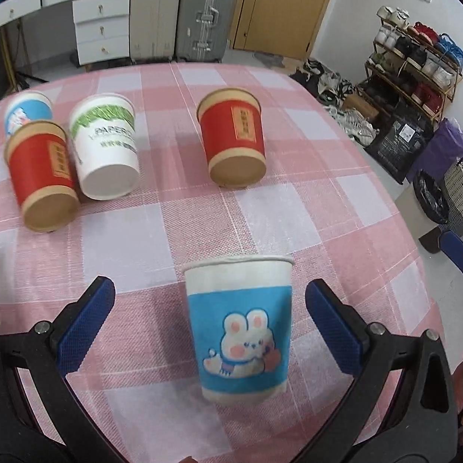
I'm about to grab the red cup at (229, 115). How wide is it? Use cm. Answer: 5.8 cm
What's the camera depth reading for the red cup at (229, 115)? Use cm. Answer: 19.9 cm
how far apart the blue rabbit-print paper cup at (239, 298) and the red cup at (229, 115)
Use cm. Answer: 16.1 cm
